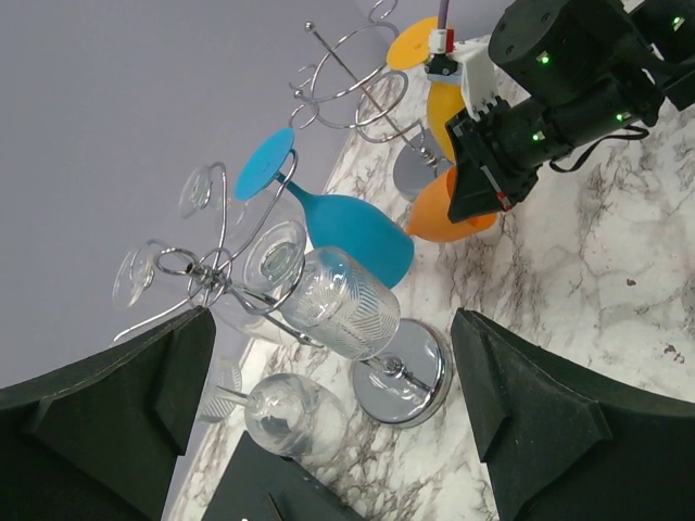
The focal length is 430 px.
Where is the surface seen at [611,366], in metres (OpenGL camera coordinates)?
(0.271, -0.104, -0.438)

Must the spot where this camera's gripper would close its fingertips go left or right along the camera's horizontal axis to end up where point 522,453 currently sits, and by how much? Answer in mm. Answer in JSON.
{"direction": "right", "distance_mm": 45}

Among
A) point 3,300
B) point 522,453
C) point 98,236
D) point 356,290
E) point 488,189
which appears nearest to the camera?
point 522,453

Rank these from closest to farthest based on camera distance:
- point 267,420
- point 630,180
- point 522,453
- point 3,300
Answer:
1. point 522,453
2. point 267,420
3. point 630,180
4. point 3,300

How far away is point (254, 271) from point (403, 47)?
0.35 metres

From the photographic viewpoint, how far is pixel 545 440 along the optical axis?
84mm

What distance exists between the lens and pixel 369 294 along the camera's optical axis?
0.32 metres

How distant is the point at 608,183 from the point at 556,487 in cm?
54.5

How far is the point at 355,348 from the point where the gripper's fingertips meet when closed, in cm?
18.1

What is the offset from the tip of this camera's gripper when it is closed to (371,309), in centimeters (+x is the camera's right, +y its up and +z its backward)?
(2.2, -1.4, -16.6)

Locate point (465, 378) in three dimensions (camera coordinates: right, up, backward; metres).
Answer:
(0.039, -0.038, -0.143)

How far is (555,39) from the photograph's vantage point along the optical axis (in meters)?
0.27

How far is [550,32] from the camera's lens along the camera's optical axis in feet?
0.87

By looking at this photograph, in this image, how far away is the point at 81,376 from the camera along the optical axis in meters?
0.09

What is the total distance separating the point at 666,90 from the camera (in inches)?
11.27

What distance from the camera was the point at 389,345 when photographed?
593 mm

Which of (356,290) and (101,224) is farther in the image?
(101,224)

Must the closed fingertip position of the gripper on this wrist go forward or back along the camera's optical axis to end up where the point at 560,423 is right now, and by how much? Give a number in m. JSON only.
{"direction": "back", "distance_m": 0.072}

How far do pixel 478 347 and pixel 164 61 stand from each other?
0.69m

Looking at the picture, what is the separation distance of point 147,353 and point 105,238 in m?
0.61

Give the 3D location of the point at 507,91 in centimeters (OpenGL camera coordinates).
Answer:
(25.7, 28.6, -69.3)

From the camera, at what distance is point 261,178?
34.4cm

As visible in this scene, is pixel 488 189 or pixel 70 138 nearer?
pixel 488 189

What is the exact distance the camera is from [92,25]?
567mm

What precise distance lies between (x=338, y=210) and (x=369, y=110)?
59.1 cm

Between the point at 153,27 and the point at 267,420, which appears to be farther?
the point at 153,27

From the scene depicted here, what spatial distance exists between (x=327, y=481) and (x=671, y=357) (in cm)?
43.5
